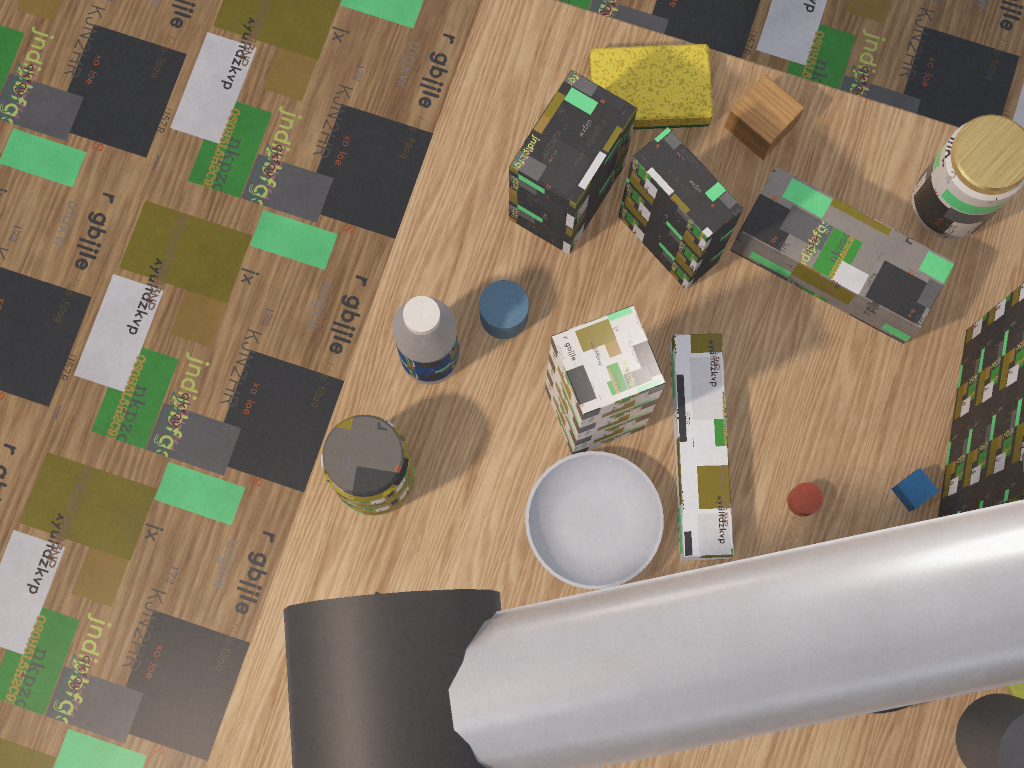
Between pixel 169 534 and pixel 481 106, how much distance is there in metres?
0.93

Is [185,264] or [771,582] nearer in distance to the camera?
[771,582]

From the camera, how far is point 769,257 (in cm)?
154.6

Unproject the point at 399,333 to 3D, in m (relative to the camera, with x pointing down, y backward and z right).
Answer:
(-0.042, -1.440, -0.094)

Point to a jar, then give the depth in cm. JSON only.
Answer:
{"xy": [971, 177], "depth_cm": 144.9}

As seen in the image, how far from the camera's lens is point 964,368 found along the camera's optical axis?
5.090 ft

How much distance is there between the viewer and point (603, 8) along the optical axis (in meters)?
2.44

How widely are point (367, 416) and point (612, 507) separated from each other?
25.1 cm

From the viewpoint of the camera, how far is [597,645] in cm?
79.5

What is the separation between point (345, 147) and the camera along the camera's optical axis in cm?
239.7

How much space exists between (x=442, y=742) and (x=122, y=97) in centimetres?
178.6

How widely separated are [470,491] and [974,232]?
0.52 metres

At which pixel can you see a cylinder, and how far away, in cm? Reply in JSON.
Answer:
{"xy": [805, 499], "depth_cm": 152.3}

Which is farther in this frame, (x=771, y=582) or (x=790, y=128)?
(x=790, y=128)

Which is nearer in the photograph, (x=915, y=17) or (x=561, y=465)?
(x=561, y=465)

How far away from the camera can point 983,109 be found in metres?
2.41

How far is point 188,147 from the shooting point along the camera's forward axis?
2396mm

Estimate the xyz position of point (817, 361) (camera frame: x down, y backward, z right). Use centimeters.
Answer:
(-2.0, -156.9, 27.7)

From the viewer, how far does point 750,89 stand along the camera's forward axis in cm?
156.8
